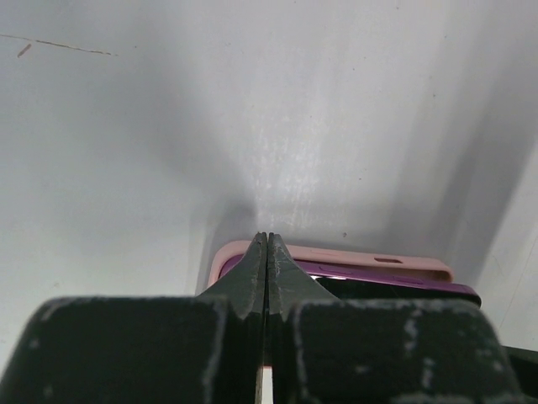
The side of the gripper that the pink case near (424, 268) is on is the right.
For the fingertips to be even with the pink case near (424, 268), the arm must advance 13 millimeters.
